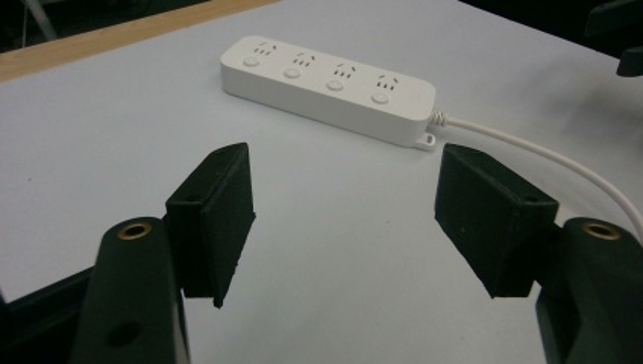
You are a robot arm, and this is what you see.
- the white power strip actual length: 200 millimetres
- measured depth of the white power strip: 289 millimetres
